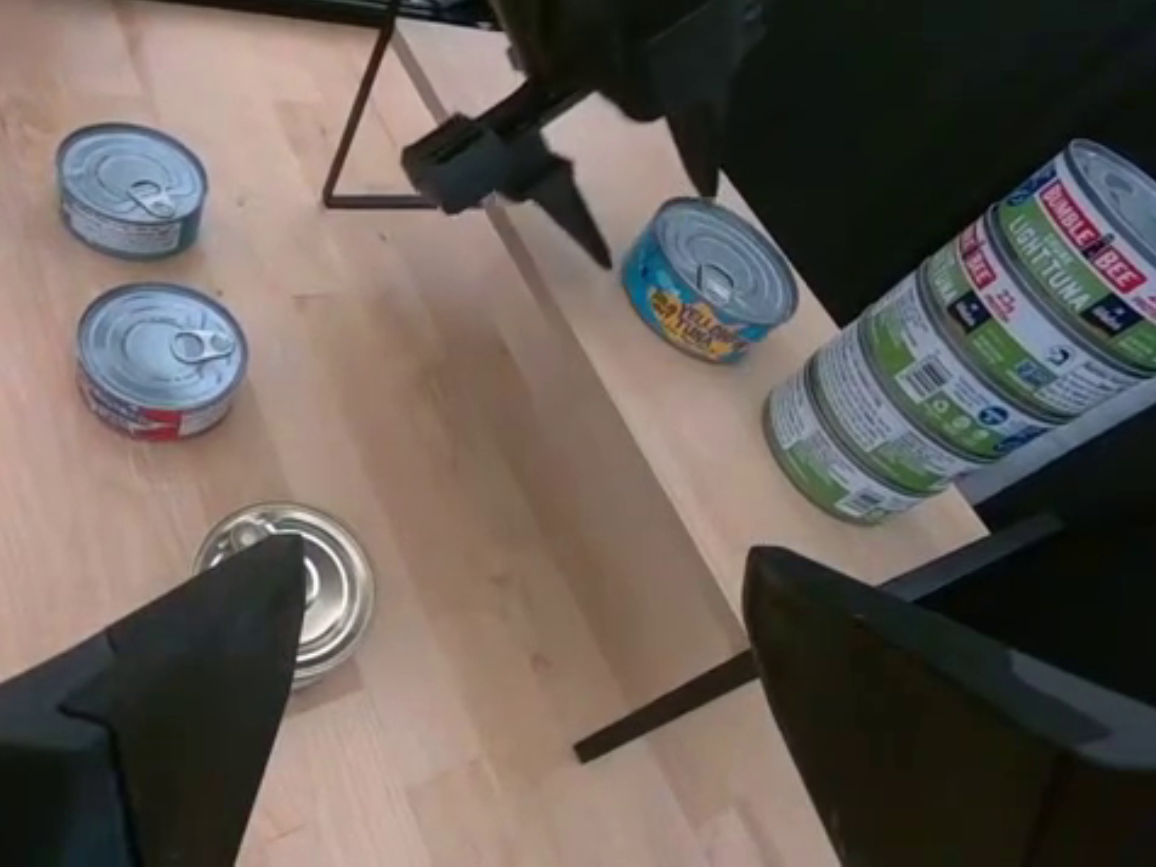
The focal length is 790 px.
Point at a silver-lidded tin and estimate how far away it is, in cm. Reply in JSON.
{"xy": [341, 579], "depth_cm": 37.1}
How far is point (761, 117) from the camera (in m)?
1.324
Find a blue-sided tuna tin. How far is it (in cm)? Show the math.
Location: (129, 173)
Opposite edges: (61, 191), (205, 191)
Size in the image = 205 − 61 = 144 px
Physical size ≈ 8.0 cm
Distance from the camera = focal length × physical size ÷ size in the image = 790 × 8.0 ÷ 144 = 43.9 cm
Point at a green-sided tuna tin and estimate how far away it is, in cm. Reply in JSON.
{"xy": [1123, 258], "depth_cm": 25.0}
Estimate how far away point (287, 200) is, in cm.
55.6
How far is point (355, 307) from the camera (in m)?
0.527
